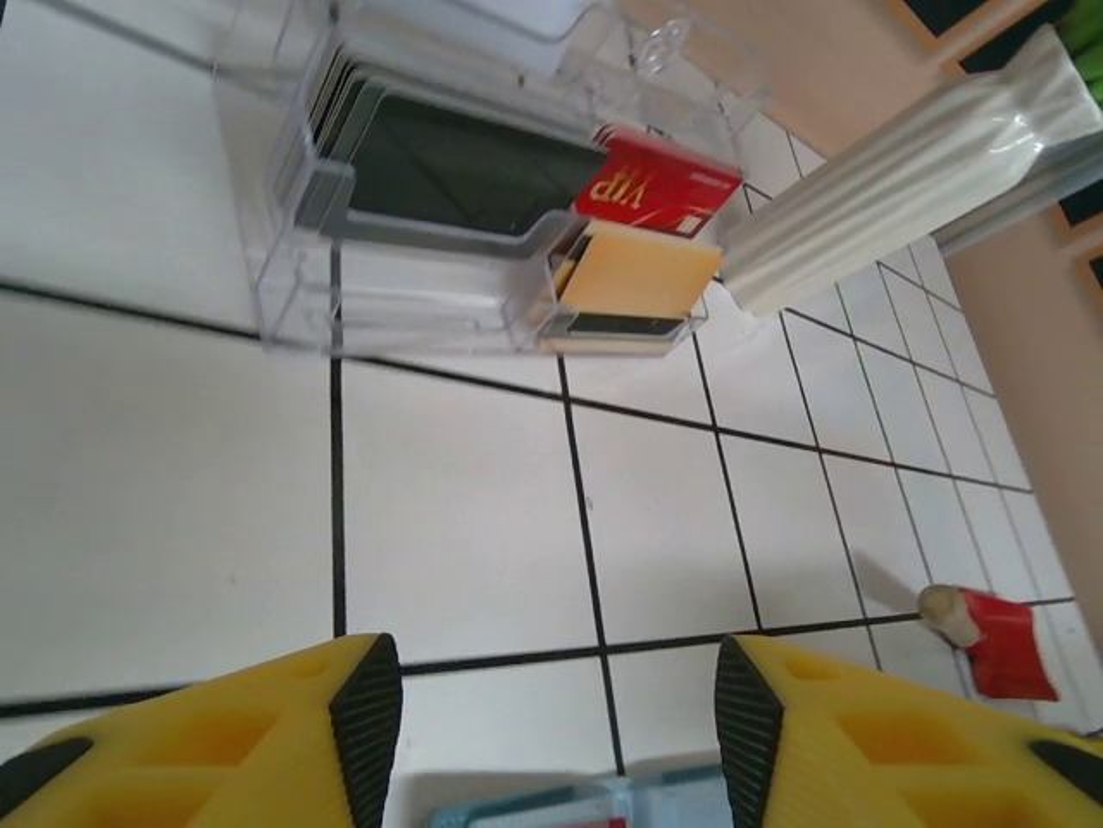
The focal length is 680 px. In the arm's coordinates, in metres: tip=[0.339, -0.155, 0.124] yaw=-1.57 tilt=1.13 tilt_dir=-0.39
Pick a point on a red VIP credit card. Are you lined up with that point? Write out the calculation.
Red VIP credit card: at (652, 185)
Going straight down, the gripper lands at: (269, 729)
Error right in the picture ≈ 0.082 m
Error up in the picture ≈ 0.193 m
Picture right, in the arm's axes = (cos(yaw), sin(yaw)) = (cos(-1.57), sin(-1.57)) = (0.001, -1.000)
Picture up, in the arm's axes = (-sin(yaw), cos(yaw)) = (1.000, 0.001)
Move = error right × picture right + error up × picture up = 0.082 × (0.001, -1.000) + 0.193 × (1.000, 0.001) = (0.193, -0.082) m
Goal = tip + move = (0.339, -0.155) + (0.193, -0.082) = (0.532, -0.237) m
Length of the move = √(0.193² + (-0.082)²) = 0.210 m
Lined up (within 0.02 m)? 0.210 ≥ 0.02, so no
